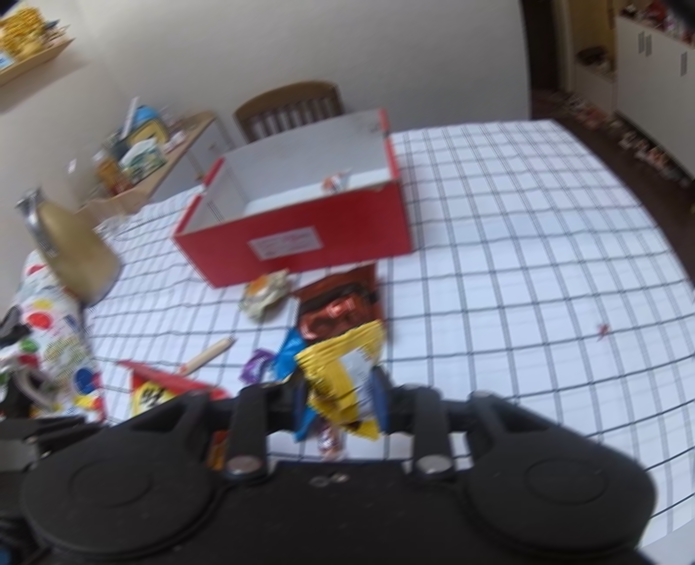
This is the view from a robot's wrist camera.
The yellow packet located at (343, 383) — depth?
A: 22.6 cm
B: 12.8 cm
B

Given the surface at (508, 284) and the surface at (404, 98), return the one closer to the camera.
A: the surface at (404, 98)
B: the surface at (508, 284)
B

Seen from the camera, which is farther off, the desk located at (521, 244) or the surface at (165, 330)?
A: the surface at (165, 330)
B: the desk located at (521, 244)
A

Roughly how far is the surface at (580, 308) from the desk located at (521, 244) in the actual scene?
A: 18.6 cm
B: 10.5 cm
B

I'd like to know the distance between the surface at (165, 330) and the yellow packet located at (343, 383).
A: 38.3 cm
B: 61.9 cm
A

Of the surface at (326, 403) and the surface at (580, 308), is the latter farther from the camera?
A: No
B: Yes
B

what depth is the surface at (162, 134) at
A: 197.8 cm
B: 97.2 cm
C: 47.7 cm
B

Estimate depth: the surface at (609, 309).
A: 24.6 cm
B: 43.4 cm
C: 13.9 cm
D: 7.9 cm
A

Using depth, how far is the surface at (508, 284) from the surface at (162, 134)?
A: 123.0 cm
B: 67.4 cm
A

